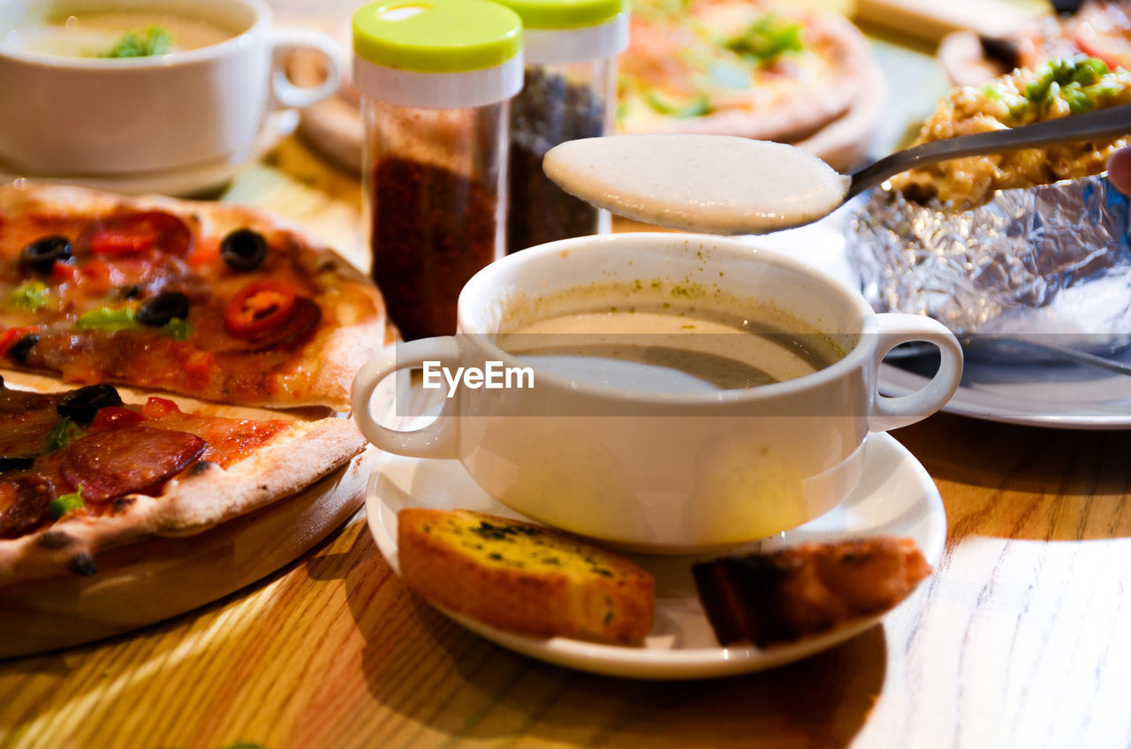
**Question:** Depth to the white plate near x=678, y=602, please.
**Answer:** The white plate near x=678, y=602 sits about 384 mm away.

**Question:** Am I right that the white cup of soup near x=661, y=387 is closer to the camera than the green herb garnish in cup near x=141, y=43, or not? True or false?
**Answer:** true

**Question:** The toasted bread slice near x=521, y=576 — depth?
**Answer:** Somewhere near 356 mm.

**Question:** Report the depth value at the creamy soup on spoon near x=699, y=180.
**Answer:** Approximately 431 mm.

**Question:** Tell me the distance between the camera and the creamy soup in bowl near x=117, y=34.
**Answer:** I'd estimate 656 mm.

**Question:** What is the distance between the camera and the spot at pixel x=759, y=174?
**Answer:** About 437 mm from the camera.

